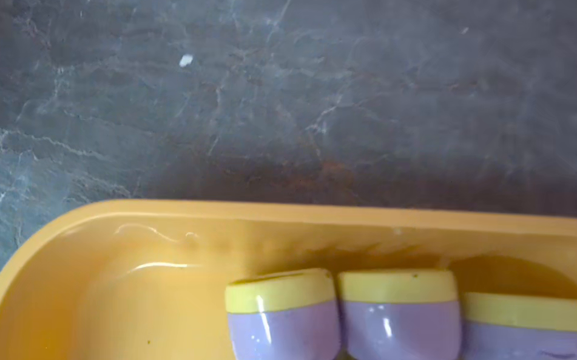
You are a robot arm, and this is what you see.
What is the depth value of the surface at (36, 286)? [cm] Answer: 14.2cm, roughly.
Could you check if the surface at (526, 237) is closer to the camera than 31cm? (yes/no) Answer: yes
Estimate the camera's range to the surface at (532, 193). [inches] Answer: About 8.9in.
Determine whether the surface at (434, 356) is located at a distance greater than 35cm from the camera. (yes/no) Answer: no
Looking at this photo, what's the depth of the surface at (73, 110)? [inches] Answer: I'd say 8.1in.
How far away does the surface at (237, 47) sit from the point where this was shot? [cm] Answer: 22.5cm, roughly.
